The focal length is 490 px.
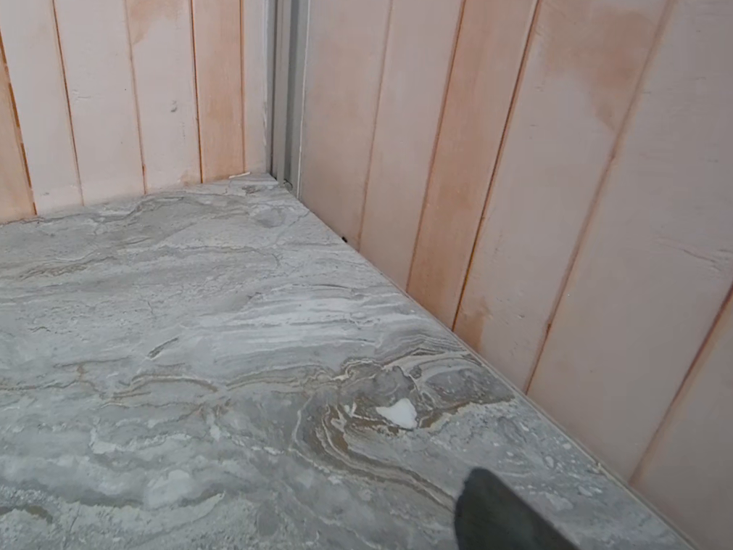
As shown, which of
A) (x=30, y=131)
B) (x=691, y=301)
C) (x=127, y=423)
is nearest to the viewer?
(x=127, y=423)

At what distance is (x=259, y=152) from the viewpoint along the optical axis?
522 millimetres

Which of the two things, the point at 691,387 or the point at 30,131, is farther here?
the point at 30,131

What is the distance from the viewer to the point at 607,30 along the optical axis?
27.4 cm

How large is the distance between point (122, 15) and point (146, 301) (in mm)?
250

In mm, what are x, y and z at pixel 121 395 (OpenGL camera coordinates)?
(-147, -69, -274)

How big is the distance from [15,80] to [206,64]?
0.180 meters

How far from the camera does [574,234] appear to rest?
317mm

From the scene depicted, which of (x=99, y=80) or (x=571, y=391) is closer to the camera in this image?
(x=571, y=391)

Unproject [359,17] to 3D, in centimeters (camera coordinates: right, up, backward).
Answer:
(-0.7, 19.9, -40.1)

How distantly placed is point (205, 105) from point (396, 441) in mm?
352

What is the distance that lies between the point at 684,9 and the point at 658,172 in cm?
6.8

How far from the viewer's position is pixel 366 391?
1.021ft

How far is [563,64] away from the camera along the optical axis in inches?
11.57

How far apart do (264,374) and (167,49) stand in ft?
1.018

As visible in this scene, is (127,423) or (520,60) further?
(520,60)

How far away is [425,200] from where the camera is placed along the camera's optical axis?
0.398 m

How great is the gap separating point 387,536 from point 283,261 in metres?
0.226

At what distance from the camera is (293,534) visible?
0.233 m

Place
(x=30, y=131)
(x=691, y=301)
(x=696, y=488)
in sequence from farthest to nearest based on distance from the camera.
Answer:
1. (x=30, y=131)
2. (x=696, y=488)
3. (x=691, y=301)

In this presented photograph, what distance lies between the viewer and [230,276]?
386 millimetres

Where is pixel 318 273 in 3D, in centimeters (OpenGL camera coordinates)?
(-4.3, 0.1, -40.9)

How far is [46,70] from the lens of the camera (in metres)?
0.370
